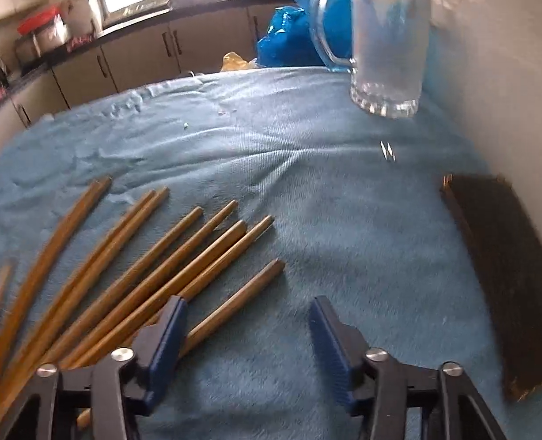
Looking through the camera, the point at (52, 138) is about 0.283 m away.
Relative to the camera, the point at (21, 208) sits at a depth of 0.191 m.
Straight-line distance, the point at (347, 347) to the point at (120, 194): 0.189 m.
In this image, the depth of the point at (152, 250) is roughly 0.146 m.
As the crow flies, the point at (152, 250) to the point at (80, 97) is 1.555 m.
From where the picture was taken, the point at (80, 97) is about 1.124 m away.
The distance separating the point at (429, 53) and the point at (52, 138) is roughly 0.645 m.
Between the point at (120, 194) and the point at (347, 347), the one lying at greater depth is the point at (120, 194).
